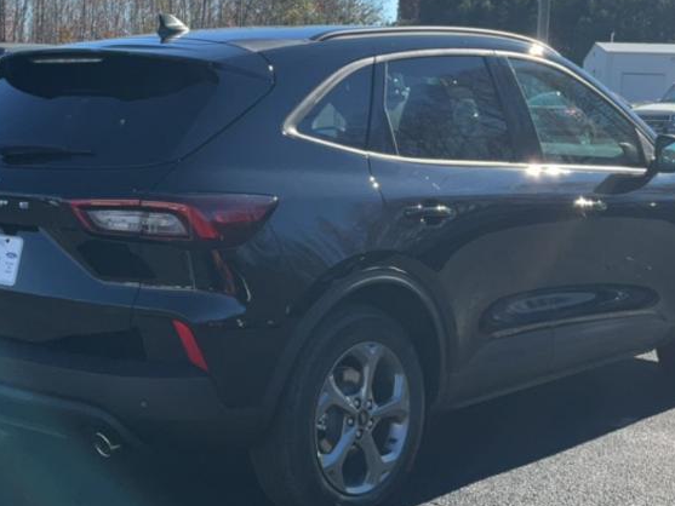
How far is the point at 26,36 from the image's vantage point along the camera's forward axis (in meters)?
29.9

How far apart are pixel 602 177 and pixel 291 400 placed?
2.15 meters

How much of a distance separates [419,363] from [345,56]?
119cm

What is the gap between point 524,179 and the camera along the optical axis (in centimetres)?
525

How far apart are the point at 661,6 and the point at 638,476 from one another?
247ft

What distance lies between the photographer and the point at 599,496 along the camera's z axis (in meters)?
4.94

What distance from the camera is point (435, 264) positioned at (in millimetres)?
4756

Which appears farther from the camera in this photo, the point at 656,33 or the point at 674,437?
the point at 656,33

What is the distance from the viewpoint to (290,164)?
430cm

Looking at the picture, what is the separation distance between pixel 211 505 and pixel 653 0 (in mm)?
76022

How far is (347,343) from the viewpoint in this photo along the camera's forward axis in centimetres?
445

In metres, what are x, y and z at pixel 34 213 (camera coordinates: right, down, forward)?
(-1.01, -0.13, 4.17)

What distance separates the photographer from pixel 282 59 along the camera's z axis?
4544mm

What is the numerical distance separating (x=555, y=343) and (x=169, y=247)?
6.90ft

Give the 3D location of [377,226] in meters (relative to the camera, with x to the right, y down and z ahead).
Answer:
(0.14, -0.09, 4.49)

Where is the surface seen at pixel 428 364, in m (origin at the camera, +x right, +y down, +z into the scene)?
(0.35, 0.43, 4.90)

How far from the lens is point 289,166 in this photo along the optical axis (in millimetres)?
4296

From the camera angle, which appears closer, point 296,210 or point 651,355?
point 296,210

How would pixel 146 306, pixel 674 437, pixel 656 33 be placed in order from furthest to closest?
pixel 656 33 > pixel 674 437 > pixel 146 306

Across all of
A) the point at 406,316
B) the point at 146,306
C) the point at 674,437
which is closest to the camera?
the point at 146,306

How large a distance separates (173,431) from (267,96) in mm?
1204

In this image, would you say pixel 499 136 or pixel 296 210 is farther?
pixel 499 136

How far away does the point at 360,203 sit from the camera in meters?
4.45
